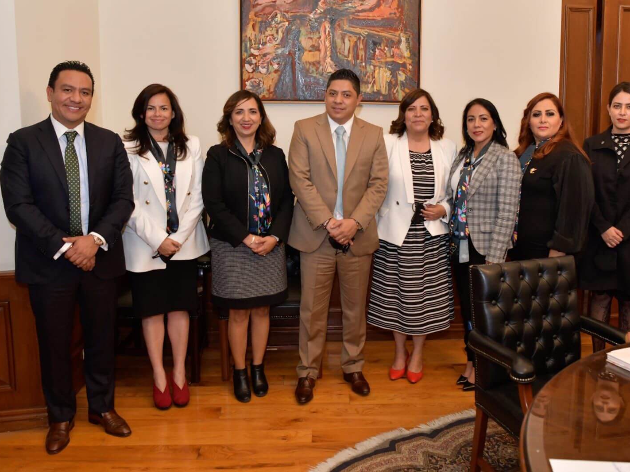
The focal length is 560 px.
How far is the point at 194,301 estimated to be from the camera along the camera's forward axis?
117 inches

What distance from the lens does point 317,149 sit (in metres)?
2.89

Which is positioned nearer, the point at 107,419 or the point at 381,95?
the point at 107,419

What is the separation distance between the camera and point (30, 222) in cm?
232

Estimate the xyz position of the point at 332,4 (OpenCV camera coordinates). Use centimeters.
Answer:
(12, -156, 373)

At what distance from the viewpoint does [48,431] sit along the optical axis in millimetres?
2747

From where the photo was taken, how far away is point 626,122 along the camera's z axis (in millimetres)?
3123

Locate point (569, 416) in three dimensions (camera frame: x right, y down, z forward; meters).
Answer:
(0.59, 0.42, 1.29)

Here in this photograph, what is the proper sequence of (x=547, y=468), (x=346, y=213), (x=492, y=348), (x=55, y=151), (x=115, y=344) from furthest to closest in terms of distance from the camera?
(x=115, y=344)
(x=346, y=213)
(x=55, y=151)
(x=492, y=348)
(x=547, y=468)

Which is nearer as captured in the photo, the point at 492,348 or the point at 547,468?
the point at 547,468

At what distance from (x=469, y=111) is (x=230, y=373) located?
79.9 inches

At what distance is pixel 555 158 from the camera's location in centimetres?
280

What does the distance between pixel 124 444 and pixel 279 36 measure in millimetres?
2644

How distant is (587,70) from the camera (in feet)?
13.2

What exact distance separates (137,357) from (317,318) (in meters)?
1.39

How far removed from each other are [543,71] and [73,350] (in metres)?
3.57

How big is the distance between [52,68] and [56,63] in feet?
0.22

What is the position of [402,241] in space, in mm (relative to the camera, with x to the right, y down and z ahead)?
(478, 31, 3026)

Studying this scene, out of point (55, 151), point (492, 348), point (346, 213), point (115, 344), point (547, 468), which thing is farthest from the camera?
point (115, 344)

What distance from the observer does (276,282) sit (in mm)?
2976

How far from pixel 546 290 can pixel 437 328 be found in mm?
1056

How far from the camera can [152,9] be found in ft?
12.1

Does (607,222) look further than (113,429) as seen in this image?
Yes
